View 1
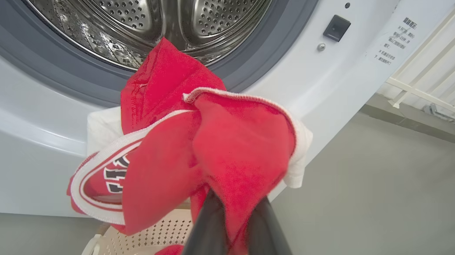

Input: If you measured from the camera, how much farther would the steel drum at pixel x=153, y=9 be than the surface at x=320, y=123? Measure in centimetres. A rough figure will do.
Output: roughly 23 cm
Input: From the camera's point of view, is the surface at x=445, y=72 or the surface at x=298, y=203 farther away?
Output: the surface at x=445, y=72
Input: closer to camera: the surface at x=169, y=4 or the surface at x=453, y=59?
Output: the surface at x=169, y=4
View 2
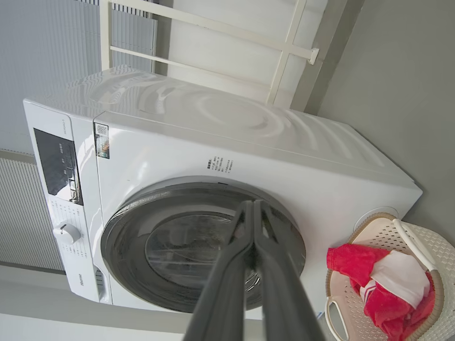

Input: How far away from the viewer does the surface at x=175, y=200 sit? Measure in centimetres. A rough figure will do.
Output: roughly 47 cm
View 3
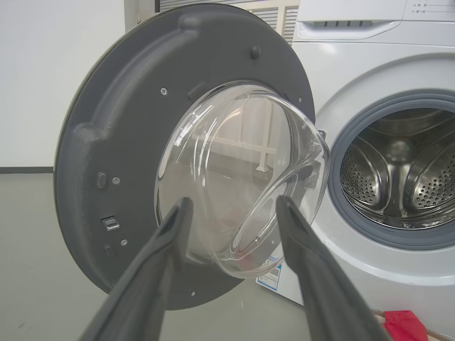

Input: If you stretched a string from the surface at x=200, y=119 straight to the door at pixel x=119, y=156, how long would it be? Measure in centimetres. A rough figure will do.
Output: roughly 10 cm
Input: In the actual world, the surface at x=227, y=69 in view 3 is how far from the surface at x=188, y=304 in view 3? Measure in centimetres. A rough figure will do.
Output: roughly 37 cm
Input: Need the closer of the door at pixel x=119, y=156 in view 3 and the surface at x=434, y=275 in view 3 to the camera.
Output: the door at pixel x=119, y=156 in view 3
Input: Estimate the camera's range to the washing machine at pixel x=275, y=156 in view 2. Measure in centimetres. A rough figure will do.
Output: roughly 47 cm
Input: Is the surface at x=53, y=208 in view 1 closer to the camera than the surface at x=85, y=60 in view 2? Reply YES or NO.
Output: YES
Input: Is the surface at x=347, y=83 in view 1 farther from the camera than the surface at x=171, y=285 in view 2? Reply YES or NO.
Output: NO
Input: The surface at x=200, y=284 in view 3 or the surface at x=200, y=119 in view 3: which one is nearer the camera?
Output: the surface at x=200, y=119 in view 3
